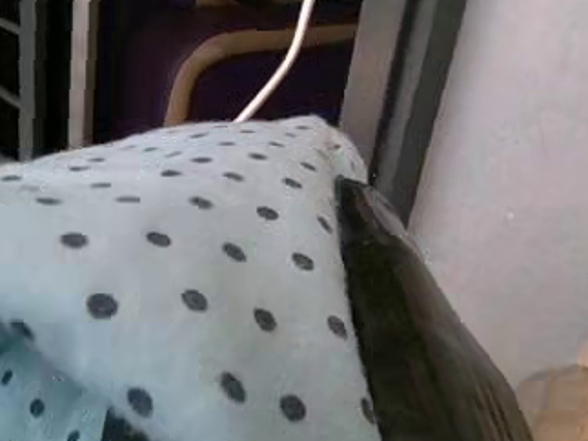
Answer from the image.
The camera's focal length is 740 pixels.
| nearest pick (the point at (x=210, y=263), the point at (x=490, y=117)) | The point at (x=210, y=263). |
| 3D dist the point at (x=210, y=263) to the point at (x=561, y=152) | 28 inches. |
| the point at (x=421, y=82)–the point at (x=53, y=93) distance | 34 inches. |
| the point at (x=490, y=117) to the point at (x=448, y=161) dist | 3 inches. |
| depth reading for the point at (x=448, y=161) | 31 inches. |
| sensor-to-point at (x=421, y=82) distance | 29 inches. |
